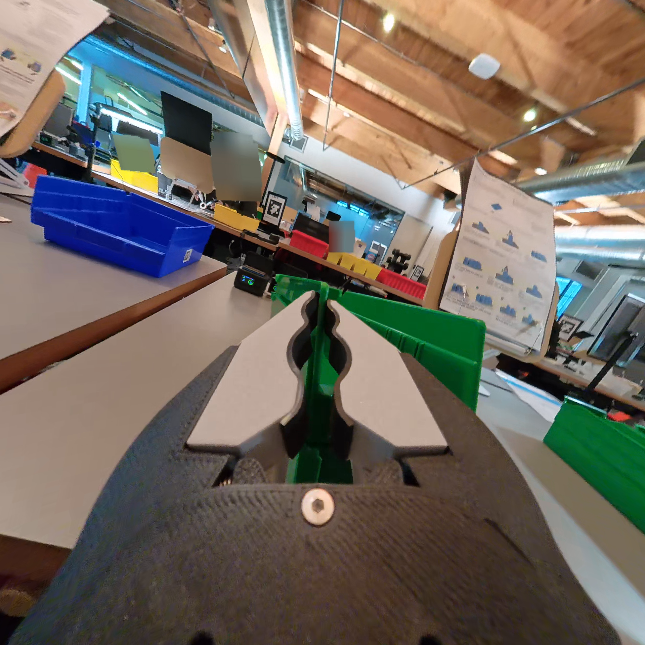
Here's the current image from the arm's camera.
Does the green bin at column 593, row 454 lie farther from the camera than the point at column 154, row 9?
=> No
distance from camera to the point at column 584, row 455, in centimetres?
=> About 47.8 centimetres
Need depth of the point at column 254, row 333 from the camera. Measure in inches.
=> About 4.0 inches
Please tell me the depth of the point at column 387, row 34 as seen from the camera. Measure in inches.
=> About 134.2 inches
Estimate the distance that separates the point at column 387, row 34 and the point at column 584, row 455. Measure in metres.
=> About 4.857 metres
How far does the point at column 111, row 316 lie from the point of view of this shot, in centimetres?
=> About 33.9 centimetres
